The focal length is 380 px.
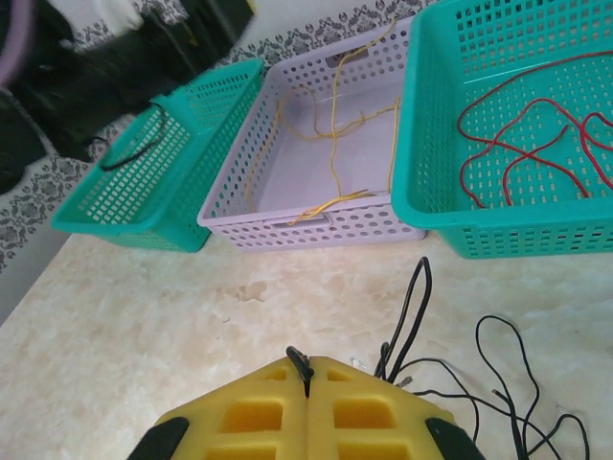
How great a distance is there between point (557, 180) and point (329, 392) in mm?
376

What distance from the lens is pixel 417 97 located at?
366 mm

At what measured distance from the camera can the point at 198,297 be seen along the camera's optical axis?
480 millimetres

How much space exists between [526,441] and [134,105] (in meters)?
0.390

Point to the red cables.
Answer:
(526,153)

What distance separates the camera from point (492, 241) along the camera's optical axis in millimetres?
302

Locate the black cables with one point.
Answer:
[503,384]

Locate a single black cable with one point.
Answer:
(137, 155)

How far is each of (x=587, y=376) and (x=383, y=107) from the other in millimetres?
413

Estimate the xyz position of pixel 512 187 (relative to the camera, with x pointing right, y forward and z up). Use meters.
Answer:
(0.206, 0.373, 0.047)

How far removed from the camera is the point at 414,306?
1.140ft

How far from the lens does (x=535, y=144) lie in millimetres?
391

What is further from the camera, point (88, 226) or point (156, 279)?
point (156, 279)

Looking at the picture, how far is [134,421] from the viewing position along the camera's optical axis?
15.95 inches

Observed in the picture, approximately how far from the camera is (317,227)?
39.7 cm

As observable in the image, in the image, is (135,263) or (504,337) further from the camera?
(135,263)

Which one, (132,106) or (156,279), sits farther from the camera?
(156,279)

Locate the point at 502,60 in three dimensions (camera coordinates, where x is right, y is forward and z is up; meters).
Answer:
(0.248, 0.473, 0.219)

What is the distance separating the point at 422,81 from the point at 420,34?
0.081 meters

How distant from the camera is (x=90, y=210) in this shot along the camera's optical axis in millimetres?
607
